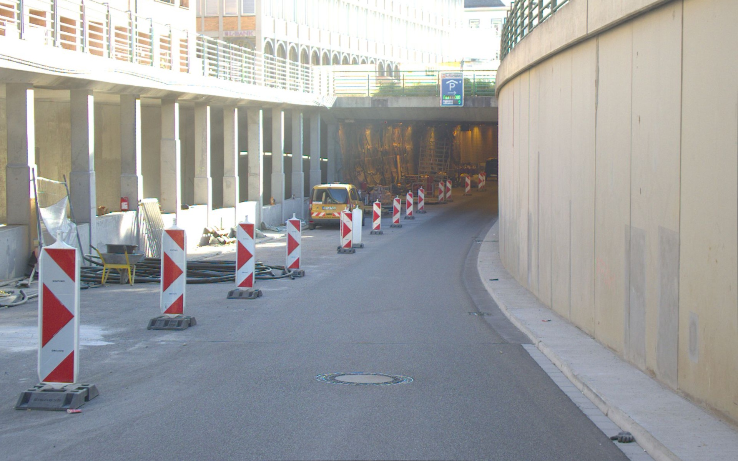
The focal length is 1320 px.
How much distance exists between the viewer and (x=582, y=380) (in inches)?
447

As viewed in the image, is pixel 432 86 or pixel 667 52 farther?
pixel 432 86

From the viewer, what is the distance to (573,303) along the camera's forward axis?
16.6m

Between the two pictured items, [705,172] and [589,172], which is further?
[589,172]

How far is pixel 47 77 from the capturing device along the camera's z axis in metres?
23.6

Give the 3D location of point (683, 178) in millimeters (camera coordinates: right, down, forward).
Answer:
(2441, -359, 10126)

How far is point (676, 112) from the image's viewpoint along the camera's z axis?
10.3m

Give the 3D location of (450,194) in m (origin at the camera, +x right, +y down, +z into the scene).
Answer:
(4.57, -1.68, 71.39)

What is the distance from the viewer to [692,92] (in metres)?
9.80

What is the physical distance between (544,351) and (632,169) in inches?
94.7

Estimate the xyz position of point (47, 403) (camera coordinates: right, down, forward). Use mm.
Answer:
(-2351, 1302, 9719)

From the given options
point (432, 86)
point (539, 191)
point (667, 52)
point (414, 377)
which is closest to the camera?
point (667, 52)

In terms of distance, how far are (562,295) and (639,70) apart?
6.64 meters

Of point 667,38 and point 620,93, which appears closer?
point 667,38

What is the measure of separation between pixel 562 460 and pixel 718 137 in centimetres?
255

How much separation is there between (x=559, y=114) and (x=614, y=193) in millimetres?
5201

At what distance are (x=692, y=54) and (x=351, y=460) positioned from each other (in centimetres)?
413

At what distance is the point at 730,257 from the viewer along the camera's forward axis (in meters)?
8.68

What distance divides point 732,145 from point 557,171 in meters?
9.83

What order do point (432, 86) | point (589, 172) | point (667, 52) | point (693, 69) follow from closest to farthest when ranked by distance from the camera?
1. point (693, 69)
2. point (667, 52)
3. point (589, 172)
4. point (432, 86)

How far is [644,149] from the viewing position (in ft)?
38.5

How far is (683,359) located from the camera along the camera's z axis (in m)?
10.0

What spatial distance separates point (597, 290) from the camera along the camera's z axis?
1433 cm
